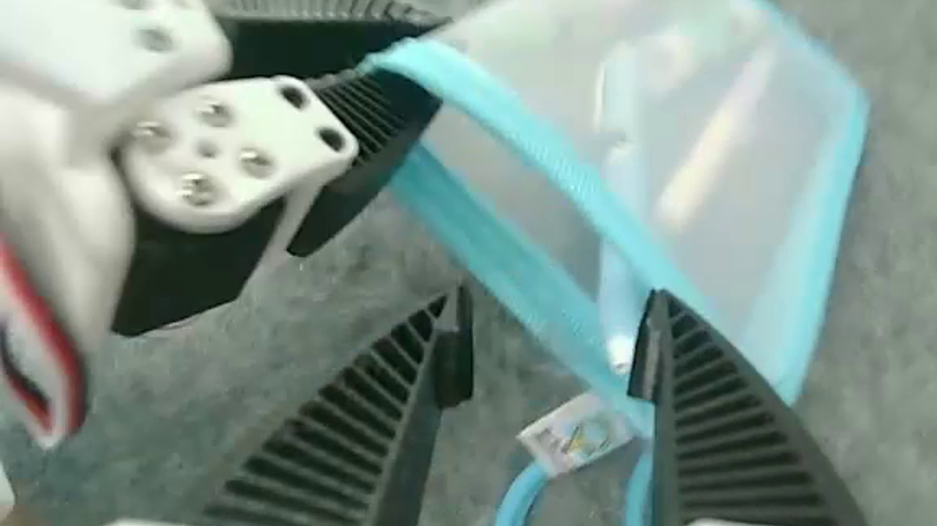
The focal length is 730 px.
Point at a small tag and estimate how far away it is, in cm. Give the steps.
Pixel: (580, 432)
Opposite edges: (558, 407), (591, 461)
Size in the image = √((591 - 558)² + (461 - 407)²) = 63 px
Physical size ≈ 2.1 cm
Distance = focal length · physical size / size in the image = 730 · 2.1 / 63 = 24.3 cm
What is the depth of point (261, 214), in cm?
11.9
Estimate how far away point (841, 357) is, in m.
0.275
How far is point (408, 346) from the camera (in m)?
0.113
